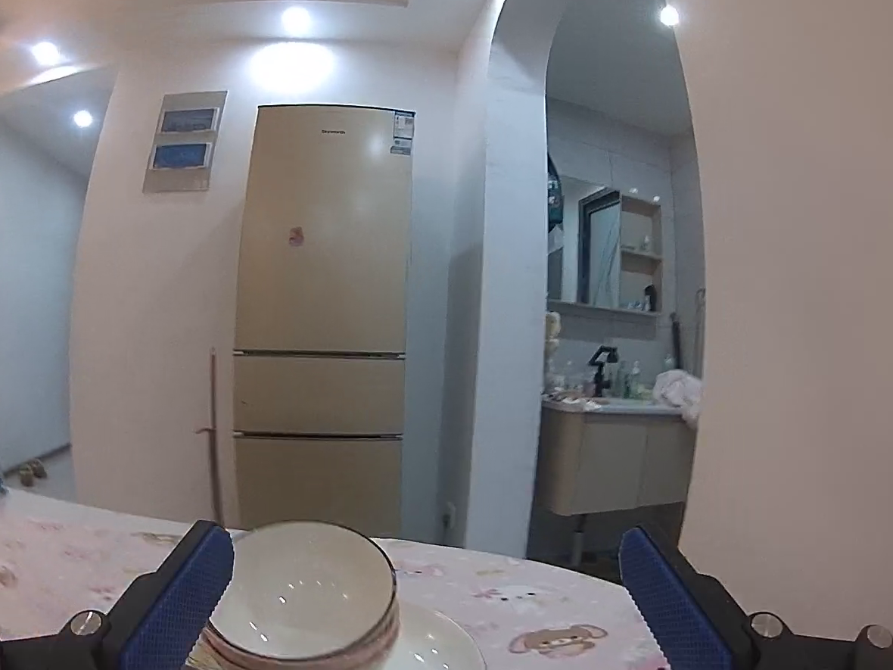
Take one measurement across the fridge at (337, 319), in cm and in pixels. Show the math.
Actual size ≈ 51.1 cm
Opposite edges: (237, 316), (405, 322)
Apparent size = sqrt((405 - 237)^2 + (322 - 316)^2) = 168 px
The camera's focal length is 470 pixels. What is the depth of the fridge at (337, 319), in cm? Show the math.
Distance from the camera = focal length * actual size / apparent size = 470 * 51.1 / 168 = 143.0 cm
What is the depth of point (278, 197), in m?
1.287
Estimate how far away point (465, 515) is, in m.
1.602
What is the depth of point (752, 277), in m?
0.462
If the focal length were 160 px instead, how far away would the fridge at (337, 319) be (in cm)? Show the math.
Distance from the camera = focal length * actual size / apparent size = 160 * 51.1 / 168 = 48.7 cm
